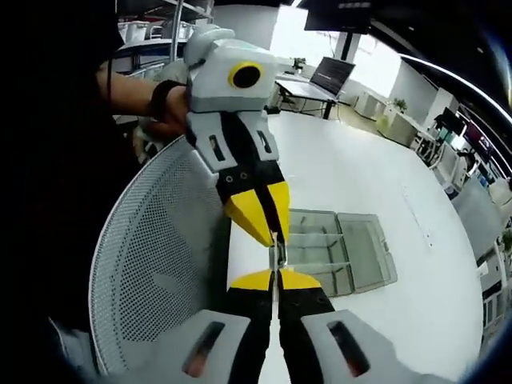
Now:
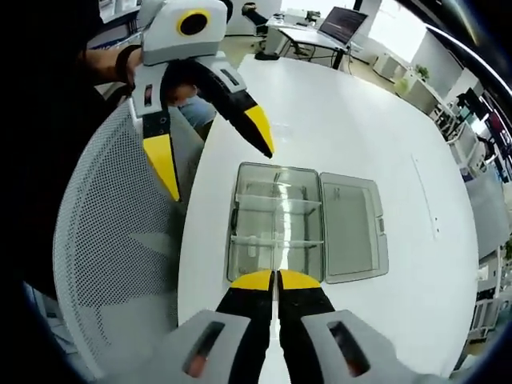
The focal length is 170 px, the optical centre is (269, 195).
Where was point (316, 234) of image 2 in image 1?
[340, 260]
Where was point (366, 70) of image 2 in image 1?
[348, 112]
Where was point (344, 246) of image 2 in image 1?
[362, 265]
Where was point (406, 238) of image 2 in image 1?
[405, 255]
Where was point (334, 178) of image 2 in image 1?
[345, 216]
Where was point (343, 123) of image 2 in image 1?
[342, 171]
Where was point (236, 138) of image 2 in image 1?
hidden
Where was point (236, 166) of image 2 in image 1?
hidden
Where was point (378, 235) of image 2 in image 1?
[384, 254]
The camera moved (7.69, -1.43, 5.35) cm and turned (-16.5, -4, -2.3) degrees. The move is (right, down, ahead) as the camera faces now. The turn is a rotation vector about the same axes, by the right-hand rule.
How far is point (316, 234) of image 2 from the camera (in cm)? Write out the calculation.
Match in image 1: (340, 260)
Lens distortion: too large to triangulate
Depth ~ 22.8 cm
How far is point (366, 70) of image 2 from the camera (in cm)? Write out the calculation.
Match in image 1: (348, 112)
Lens distortion: too large to triangulate
Depth ~ 279.4 cm
